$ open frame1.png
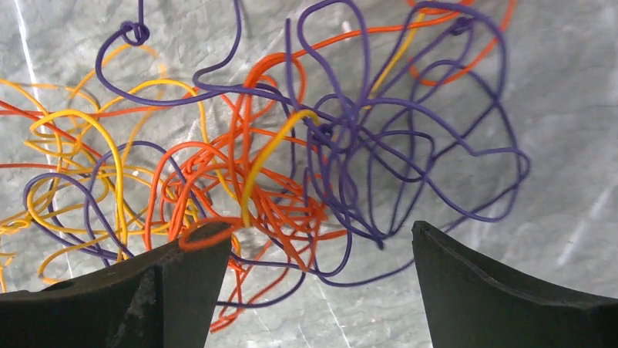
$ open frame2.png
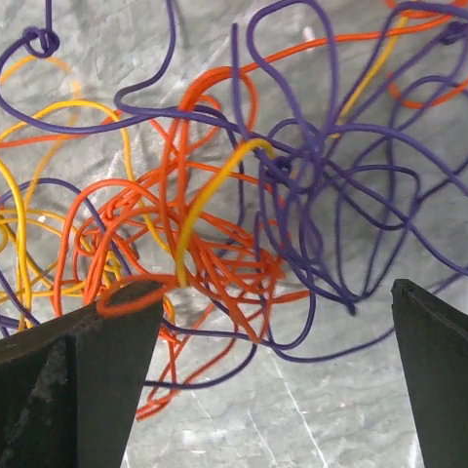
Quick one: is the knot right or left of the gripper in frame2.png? left
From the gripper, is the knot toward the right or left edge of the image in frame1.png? left
